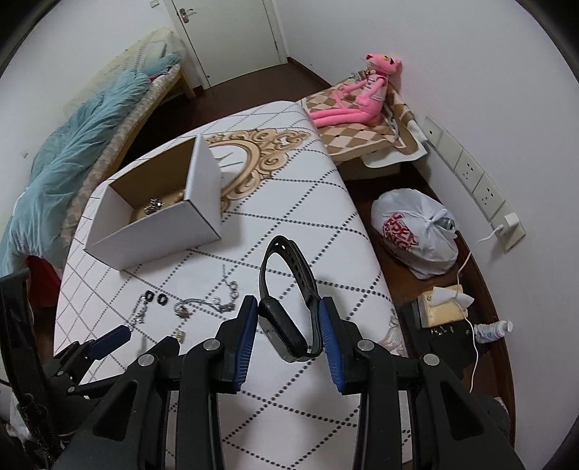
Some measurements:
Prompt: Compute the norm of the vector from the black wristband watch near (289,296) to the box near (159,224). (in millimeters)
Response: 146 millimeters

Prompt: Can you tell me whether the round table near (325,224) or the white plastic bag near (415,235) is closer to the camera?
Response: the round table

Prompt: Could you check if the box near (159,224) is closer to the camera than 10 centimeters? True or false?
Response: false

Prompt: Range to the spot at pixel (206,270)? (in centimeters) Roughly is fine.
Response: 22 centimeters

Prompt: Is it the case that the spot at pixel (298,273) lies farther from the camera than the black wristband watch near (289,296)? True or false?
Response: false

